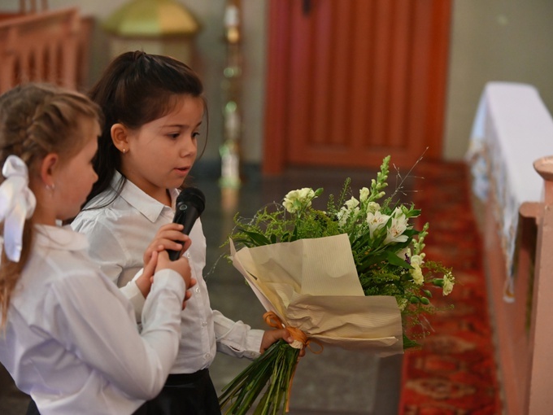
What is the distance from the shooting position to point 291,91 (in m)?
14.3

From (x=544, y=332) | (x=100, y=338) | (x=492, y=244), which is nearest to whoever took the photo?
(x=100, y=338)

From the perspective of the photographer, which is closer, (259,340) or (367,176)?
(259,340)

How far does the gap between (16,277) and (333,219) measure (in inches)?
41.0

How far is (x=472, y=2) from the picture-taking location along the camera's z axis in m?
13.9

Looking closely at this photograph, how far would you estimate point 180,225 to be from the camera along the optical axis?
9.37ft

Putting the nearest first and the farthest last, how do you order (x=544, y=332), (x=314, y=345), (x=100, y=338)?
(x=100, y=338) → (x=544, y=332) → (x=314, y=345)

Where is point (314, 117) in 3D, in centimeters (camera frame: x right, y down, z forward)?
(32, -76, 1442)

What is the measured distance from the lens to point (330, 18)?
1398 centimetres

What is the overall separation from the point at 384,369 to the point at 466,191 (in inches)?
237

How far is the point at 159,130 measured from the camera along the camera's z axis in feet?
10.7

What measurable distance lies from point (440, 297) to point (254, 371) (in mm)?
5015

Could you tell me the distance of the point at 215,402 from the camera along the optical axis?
11.7ft

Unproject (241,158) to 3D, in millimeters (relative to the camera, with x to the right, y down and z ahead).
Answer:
(-282, -392, 13655)

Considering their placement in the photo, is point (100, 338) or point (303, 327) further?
point (303, 327)

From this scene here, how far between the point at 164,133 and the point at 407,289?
22.5 inches

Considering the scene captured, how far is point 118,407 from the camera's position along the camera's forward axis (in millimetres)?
2774

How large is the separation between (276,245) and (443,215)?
8.44 m

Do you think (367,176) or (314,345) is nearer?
(314,345)

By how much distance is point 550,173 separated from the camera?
13.1 feet

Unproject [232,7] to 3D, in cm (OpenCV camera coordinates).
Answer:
(-35, -156, 1341)

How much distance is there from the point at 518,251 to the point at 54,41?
6780 mm

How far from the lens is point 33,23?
11.2 m
